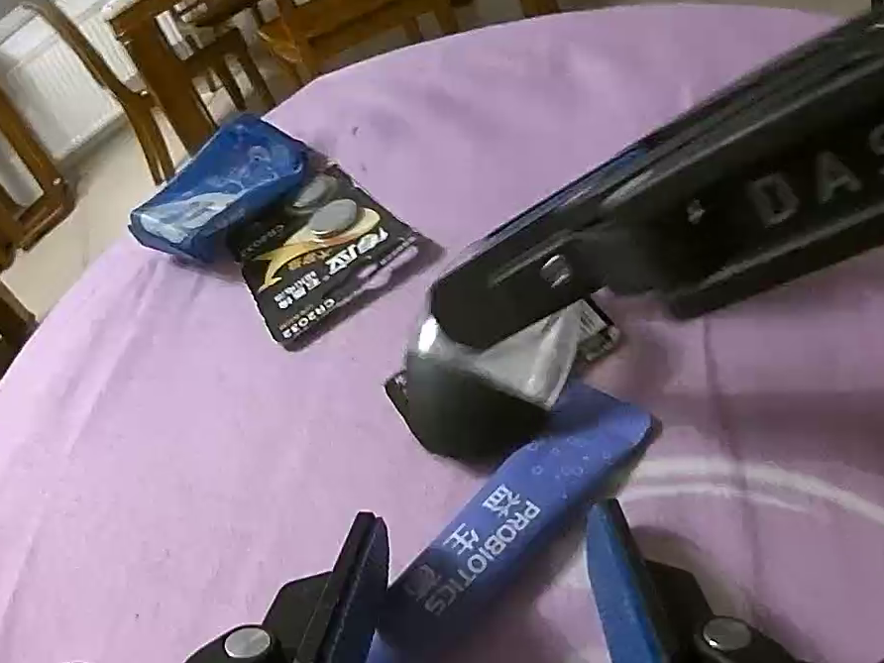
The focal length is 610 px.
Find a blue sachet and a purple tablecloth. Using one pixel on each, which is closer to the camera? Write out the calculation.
Blue sachet: at (503, 536), depth: about 13.1 cm
Purple tablecloth: at (157, 469), depth: about 18.0 cm
Compare the depths: 13.1 < 18.0
Closer: blue sachet
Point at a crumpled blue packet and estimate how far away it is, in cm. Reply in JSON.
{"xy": [220, 189], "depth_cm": 24.3}
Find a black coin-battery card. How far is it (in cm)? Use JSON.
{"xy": [326, 268], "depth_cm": 21.3}
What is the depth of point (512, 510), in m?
0.13
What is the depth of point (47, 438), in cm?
20.4
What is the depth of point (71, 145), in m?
2.61
